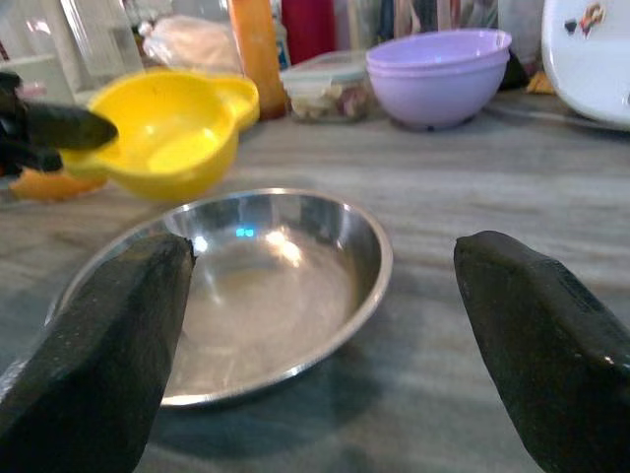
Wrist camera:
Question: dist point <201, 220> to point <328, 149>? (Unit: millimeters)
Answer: 199 mm

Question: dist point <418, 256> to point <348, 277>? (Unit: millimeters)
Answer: 49 mm

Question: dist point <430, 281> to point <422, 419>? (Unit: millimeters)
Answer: 80 mm

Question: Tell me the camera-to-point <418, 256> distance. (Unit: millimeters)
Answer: 228 mm

